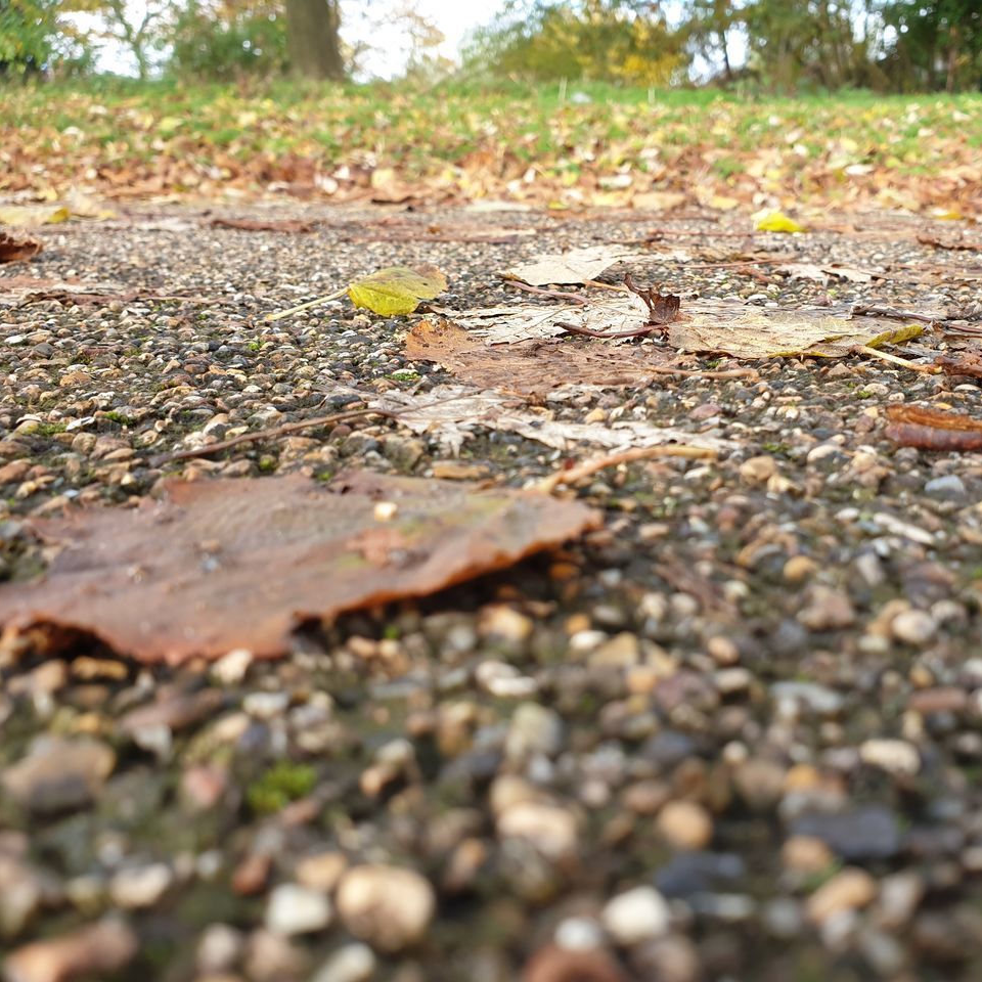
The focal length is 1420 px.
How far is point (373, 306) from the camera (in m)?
0.509
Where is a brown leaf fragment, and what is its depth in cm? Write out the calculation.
Location: (534, 361)
Edge pixels: (405, 351), (672, 367)
Apparent span = sqrt((672 - 405)**2 + (367 - 351)**2) = 267 px
Actual span ~ 8.3 cm
Depth = focal length * actual span / apparent span = 1420 * 8.3 / 267 = 44.1 cm
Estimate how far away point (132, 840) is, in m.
0.244
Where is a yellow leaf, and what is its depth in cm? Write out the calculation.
Location: (396, 289)
Edge pixels: (350, 299), (445, 279)
Apparent span = sqrt((445 - 350)**2 + (299 - 279)**2) = 97 px
Actual span ~ 3.5 cm
Depth = focal length * actual span / apparent span = 1420 * 3.5 / 97 = 51.2 cm
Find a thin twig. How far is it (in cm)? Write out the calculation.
Location: (269, 435)
Edge pixels: (151, 461), (434, 403)
Apparent span = sqrt((434 - 151)**2 + (461 - 403)**2) = 289 px
Actual span ~ 7.4 cm
Depth = focal length * actual span / apparent span = 1420 * 7.4 / 289 = 36.4 cm
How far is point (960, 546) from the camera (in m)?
0.310
